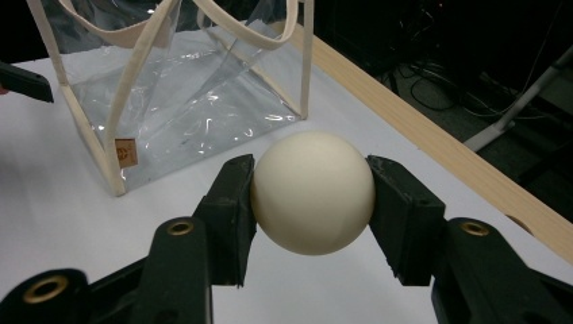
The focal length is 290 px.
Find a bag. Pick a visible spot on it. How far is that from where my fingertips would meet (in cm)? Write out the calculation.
Where the fingertips would meet: at (309, 184), depth ≈ 11.2 cm
Bag: at (184, 70), depth ≈ 43.8 cm
Ahead = object depth − fingertip depth = 43.8 − 11.2 = 32.6 cm
Right of the fingertips ≈ -16.0 cm
Down from the fingertips ≈ -14.6 cm
Straight-line distance = √(ahead² + right² + down²) = √(32.6² + (-16.0)² + (-14.6)²) = 39.1 cm
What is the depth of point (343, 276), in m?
0.270
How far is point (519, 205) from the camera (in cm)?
37.5
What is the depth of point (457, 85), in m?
1.588
